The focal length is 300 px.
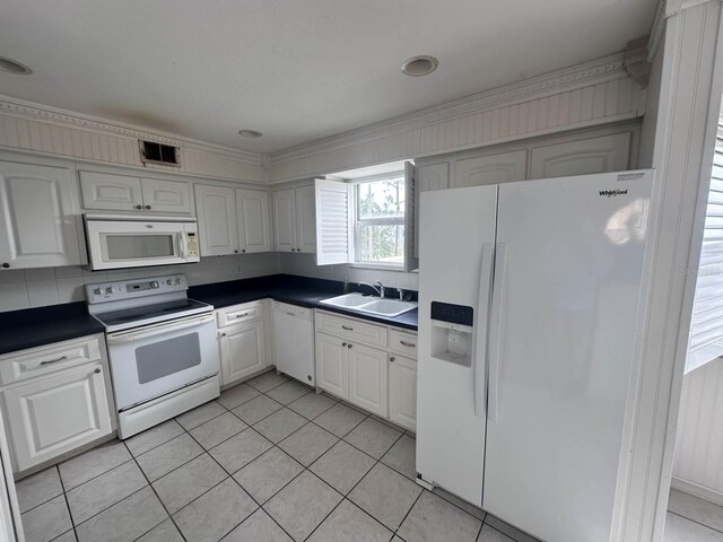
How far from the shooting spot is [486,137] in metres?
1.86

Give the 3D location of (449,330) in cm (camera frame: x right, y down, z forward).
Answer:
(49, 33, 167)

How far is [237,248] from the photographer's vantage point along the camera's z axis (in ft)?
10.2

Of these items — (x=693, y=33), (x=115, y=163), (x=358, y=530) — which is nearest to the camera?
(x=693, y=33)

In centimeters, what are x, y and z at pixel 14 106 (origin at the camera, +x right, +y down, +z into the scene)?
(-215, -102, 186)

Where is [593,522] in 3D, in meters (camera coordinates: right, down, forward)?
(0.98, 1.06, 1.27)

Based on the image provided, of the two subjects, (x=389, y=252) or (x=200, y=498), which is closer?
(x=200, y=498)

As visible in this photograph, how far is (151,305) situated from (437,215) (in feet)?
8.47

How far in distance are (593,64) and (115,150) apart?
3.14 meters

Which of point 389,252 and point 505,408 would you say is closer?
point 505,408

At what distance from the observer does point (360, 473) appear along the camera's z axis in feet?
6.25

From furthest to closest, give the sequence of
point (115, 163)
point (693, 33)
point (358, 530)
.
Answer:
point (115, 163), point (358, 530), point (693, 33)

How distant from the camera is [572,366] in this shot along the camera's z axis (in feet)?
4.14

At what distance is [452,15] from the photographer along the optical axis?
1.21m

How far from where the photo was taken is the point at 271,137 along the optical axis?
106 inches

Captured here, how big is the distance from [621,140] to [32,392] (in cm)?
364

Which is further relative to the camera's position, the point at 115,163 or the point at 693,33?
the point at 115,163

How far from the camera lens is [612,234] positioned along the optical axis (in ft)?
3.78

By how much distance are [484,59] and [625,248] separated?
3.67 ft

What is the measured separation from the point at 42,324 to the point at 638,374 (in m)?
3.54

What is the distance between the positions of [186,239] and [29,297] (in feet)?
3.62

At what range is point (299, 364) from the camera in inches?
113

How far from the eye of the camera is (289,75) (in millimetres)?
1647
